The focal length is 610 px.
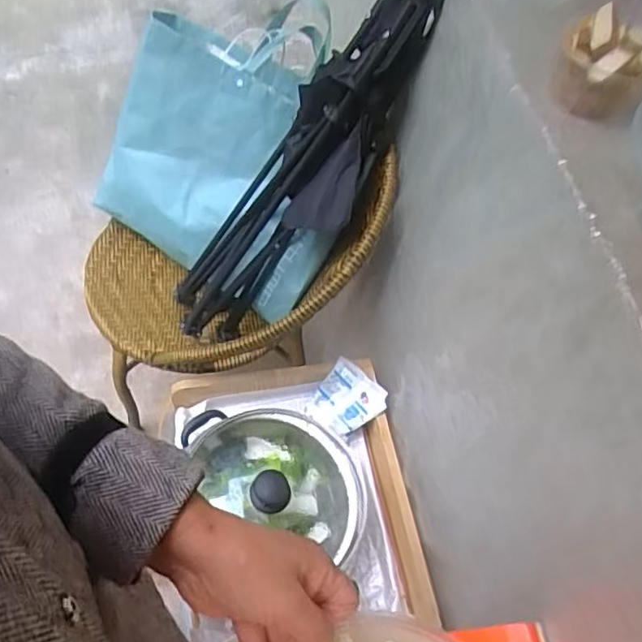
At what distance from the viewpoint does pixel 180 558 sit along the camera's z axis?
0.352m

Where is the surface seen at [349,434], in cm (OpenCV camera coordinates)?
(4.6, 19.7, 106.8)

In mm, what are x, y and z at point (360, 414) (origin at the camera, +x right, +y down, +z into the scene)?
(64, 157, 1039)

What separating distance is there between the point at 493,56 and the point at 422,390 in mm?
447

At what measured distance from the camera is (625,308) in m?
0.529

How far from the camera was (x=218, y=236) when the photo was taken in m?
1.130

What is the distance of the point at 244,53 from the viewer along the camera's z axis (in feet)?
3.602

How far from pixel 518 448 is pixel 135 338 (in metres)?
0.735

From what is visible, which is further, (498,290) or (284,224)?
(284,224)

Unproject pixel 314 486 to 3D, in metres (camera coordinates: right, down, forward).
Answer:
(-0.013, 0.267, 0.988)

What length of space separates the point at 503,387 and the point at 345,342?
517mm

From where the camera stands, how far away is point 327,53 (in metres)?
1.101

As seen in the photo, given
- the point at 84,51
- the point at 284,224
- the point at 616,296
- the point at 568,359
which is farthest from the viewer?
the point at 84,51

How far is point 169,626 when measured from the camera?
0.503 meters

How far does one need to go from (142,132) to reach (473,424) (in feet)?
2.561

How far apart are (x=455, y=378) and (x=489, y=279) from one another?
15.1cm

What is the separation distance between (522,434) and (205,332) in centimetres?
65.0

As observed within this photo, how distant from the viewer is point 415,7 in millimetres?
833

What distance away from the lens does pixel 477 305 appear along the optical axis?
754 mm

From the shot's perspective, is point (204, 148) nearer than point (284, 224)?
No

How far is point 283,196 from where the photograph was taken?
1019 mm

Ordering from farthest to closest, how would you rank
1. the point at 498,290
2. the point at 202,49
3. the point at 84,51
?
the point at 84,51 → the point at 202,49 → the point at 498,290

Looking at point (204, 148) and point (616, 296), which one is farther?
point (204, 148)
